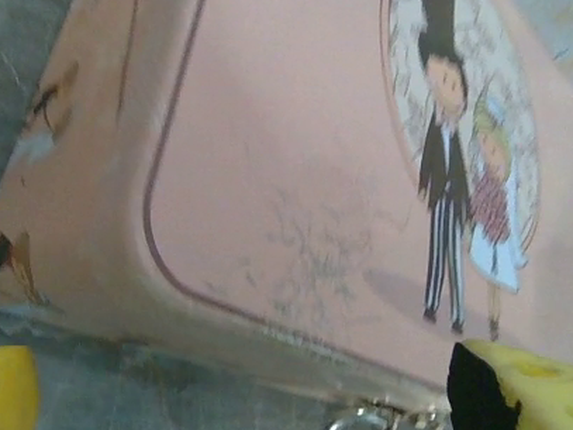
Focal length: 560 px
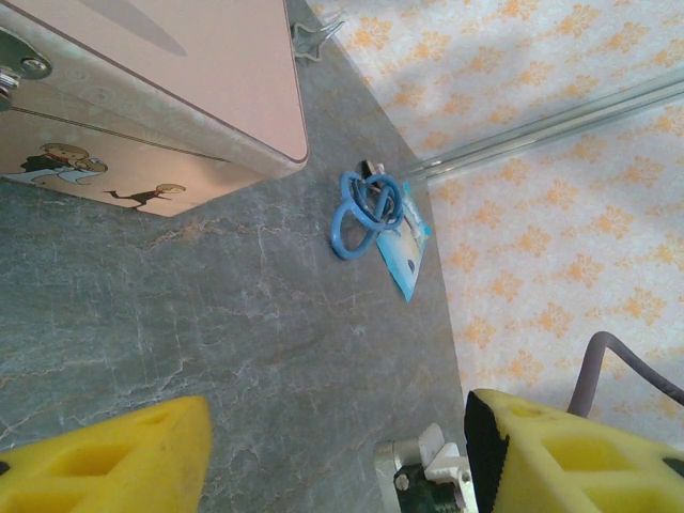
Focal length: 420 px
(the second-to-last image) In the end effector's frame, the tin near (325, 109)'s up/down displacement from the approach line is 3 centimeters up.
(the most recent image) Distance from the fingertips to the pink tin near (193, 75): 11 centimeters.
